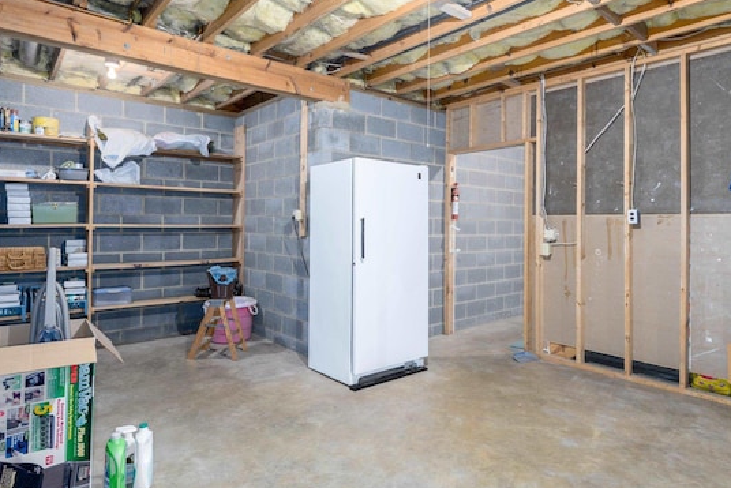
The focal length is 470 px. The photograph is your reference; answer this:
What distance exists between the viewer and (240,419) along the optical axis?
3.12 metres

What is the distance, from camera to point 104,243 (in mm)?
4885

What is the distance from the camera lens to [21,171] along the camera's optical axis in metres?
4.33

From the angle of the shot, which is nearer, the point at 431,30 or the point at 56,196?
the point at 431,30

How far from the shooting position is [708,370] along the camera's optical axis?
3.40m

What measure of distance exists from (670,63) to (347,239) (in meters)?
2.88

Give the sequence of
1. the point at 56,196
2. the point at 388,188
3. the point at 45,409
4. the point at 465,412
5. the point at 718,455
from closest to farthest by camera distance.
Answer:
the point at 45,409 < the point at 718,455 < the point at 465,412 < the point at 388,188 < the point at 56,196

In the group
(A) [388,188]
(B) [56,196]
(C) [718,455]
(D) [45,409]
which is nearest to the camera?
(D) [45,409]

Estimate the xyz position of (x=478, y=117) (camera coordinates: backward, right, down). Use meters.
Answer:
(-4.89, 1.21, -1.35)

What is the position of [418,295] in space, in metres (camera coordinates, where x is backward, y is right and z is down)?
(-4.04, 0.46, 0.44)

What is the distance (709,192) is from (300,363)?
360 centimetres

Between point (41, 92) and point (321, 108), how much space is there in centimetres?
268

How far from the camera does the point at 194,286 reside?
17.8 feet

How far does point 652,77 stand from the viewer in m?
3.61

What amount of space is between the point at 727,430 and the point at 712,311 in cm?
90

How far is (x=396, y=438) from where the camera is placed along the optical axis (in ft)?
9.26

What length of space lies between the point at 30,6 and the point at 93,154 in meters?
1.91

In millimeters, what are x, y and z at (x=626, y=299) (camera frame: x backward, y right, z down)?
(-3782, 2164, 456)

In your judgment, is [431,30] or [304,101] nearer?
[431,30]

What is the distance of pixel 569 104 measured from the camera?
415cm

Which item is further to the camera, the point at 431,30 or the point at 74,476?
the point at 431,30

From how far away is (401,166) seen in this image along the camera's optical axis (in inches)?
150

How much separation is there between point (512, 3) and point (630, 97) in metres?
1.61
